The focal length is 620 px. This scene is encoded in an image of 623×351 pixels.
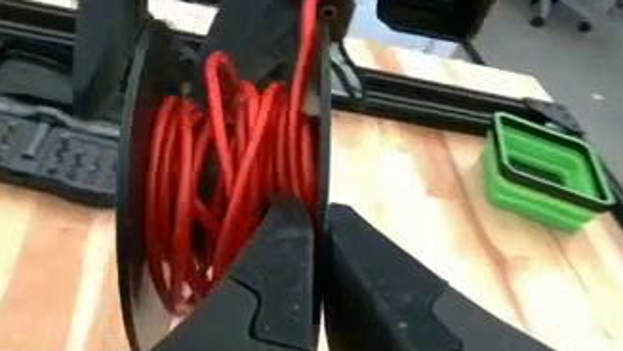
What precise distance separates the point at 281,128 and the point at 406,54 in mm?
761

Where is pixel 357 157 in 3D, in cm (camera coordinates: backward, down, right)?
(-63.1, -1.9, 4.5)

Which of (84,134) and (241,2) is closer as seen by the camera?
(241,2)

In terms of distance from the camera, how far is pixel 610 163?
2.493 metres

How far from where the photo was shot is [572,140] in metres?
0.707

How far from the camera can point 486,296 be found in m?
0.541

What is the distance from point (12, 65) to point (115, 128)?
0.465 ft

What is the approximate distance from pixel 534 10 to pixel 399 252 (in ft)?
12.394

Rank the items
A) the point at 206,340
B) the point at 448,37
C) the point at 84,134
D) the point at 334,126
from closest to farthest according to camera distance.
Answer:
the point at 206,340 → the point at 448,37 → the point at 84,134 → the point at 334,126

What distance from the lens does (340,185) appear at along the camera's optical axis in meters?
0.588

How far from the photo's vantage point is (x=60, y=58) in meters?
0.588

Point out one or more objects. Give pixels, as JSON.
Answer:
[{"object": "green bin", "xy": [543, 172]}, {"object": "coiled red cord", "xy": [216, 187]}]

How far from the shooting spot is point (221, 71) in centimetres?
12.3

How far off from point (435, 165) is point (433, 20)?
0.472 metres

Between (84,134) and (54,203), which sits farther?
(84,134)

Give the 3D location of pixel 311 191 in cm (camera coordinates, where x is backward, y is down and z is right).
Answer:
(-10.8, 0.3, 0.0)

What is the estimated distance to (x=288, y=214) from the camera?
0.099 m

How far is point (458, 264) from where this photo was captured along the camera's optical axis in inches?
22.06
